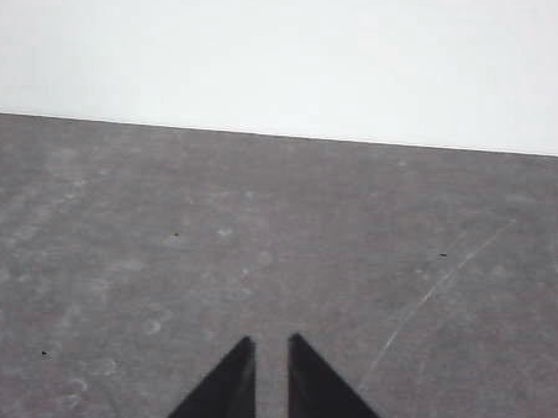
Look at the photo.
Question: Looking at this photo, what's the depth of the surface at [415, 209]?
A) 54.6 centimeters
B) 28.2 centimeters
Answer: A) 54.6 centimeters

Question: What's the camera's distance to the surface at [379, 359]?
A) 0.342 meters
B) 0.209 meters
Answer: A) 0.342 meters

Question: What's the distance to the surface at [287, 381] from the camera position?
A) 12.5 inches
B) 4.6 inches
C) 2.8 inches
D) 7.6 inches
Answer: A) 12.5 inches

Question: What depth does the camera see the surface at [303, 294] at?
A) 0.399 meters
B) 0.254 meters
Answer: A) 0.399 meters

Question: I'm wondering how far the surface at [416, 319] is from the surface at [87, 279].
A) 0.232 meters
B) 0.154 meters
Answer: A) 0.232 meters

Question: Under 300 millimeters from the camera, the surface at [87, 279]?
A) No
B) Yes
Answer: A) No

